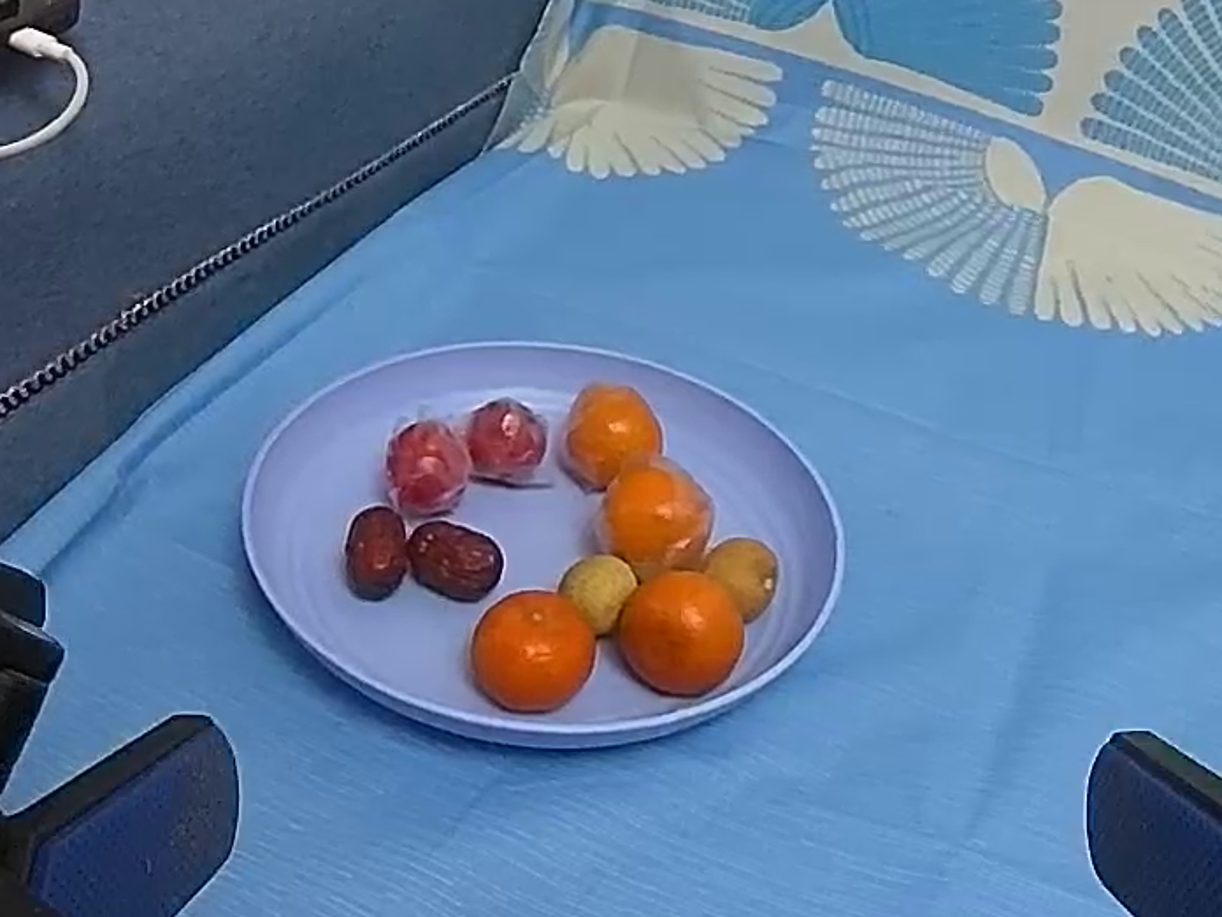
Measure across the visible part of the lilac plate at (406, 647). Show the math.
Actual span ~ 19.9 cm
Edge pixels: (244, 546), (841, 546)
Span in pixels = 841 - 244 = 597 px
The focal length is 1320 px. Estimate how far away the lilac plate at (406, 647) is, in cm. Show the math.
Distance from the camera = focal length * actual span / span in pixels = 1320 * 19.9 / 597 = 44.0 cm
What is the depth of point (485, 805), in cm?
35.9
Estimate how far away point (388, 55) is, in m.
0.60
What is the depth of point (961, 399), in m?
0.56
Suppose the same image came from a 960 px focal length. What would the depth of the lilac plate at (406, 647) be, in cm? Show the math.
Distance from the camera = focal length * actual span / span in pixels = 960 * 19.9 / 597 = 32.0 cm
